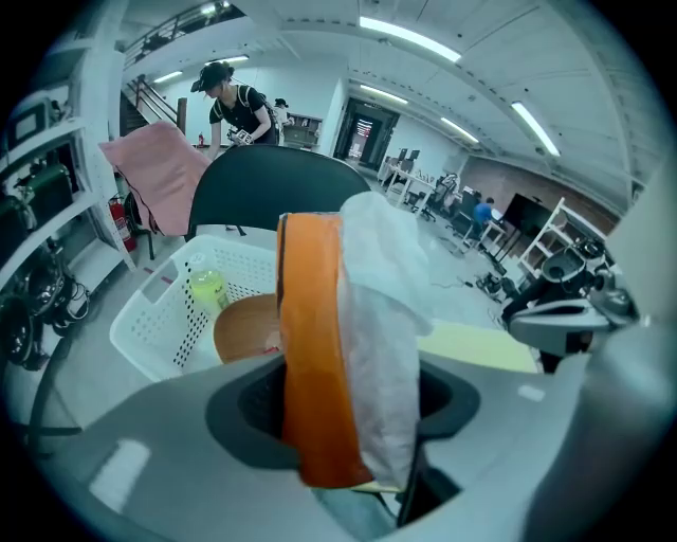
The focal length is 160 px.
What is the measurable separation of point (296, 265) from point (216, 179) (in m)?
0.36

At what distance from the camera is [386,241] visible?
0.277 feet

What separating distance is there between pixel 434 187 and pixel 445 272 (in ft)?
6.28

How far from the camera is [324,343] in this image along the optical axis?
7.6cm

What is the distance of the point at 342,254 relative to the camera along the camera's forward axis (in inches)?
3.23

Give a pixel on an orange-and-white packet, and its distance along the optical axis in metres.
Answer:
(312, 360), 0.076 metres

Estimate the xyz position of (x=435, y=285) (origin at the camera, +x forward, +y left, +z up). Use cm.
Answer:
(148.3, -92.5, -15.5)

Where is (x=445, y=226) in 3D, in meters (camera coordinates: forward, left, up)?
(3.603, -2.610, 1.130)

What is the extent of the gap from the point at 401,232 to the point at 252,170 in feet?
1.12

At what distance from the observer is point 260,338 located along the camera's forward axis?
1.046 feet

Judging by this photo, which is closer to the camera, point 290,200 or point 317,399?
point 317,399

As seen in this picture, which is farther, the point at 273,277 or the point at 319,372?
the point at 273,277

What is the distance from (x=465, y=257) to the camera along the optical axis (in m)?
2.44

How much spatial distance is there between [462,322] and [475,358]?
0.96 metres

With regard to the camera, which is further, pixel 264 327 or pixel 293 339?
pixel 264 327

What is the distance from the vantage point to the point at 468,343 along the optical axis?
1.593ft

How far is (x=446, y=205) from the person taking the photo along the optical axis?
308.1 cm

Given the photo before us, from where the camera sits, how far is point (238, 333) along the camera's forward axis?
28.1 centimetres
